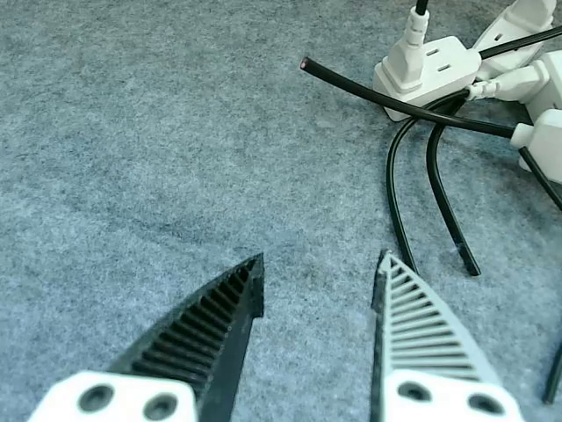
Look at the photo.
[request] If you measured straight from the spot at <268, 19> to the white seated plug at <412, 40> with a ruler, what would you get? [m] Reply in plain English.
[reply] The distance of the spot at <268, 19> from the white seated plug at <412, 40> is about 0.122 m.
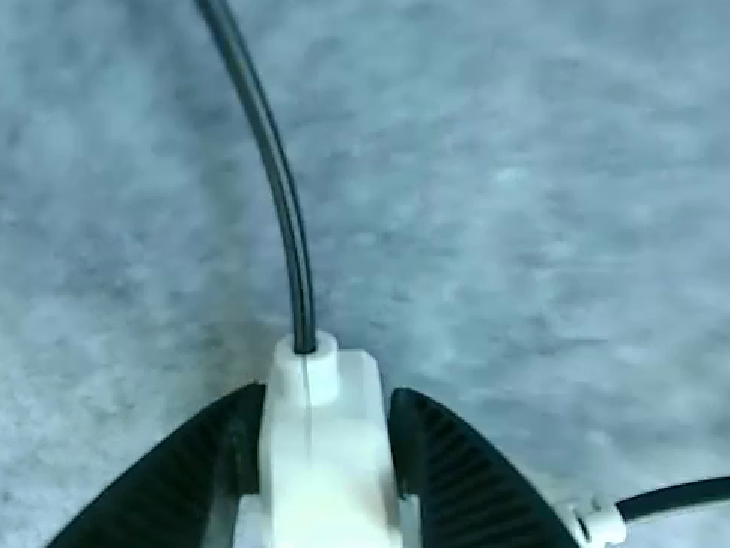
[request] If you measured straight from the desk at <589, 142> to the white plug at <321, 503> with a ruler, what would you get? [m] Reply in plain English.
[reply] The distance of the desk at <589, 142> from the white plug at <321, 503> is about 0.068 m.
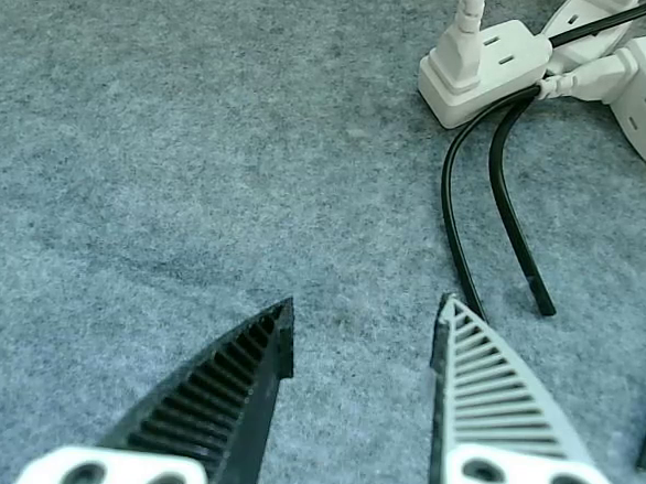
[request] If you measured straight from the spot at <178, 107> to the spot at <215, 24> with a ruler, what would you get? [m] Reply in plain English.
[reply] The distance of the spot at <178, 107> from the spot at <215, 24> is about 0.060 m.
